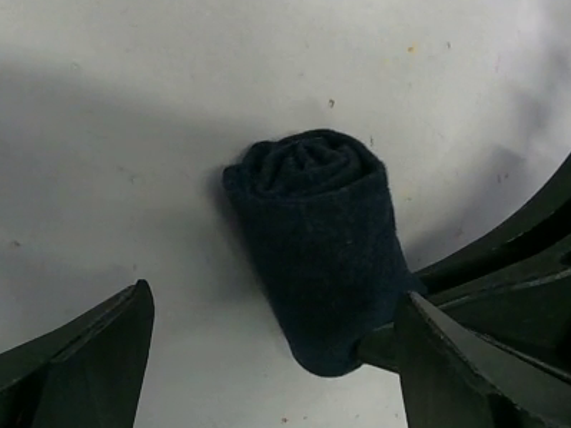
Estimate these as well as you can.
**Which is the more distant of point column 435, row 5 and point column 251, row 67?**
The more distant is point column 435, row 5.

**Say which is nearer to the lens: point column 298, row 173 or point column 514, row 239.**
That's point column 298, row 173.

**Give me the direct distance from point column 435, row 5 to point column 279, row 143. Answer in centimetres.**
Approximately 9 centimeters.

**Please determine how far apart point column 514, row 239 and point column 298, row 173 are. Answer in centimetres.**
Approximately 9 centimeters.

